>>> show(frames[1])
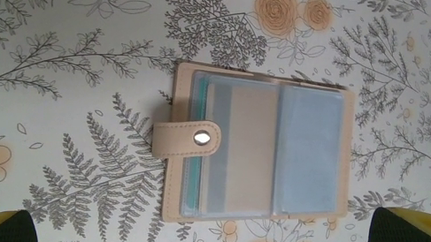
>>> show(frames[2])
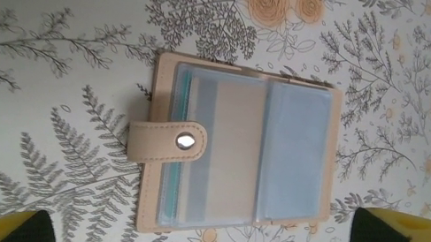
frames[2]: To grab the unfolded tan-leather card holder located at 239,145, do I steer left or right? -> right
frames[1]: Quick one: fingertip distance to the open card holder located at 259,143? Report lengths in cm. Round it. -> 16 centimetres
